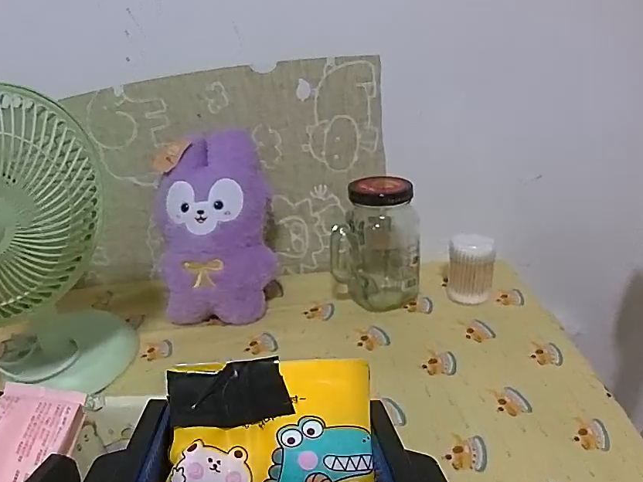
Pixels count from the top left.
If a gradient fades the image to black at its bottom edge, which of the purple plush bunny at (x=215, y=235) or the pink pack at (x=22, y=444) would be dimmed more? The pink pack
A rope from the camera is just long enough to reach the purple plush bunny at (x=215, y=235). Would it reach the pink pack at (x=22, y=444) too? Yes
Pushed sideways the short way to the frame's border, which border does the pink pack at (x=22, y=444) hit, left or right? Left
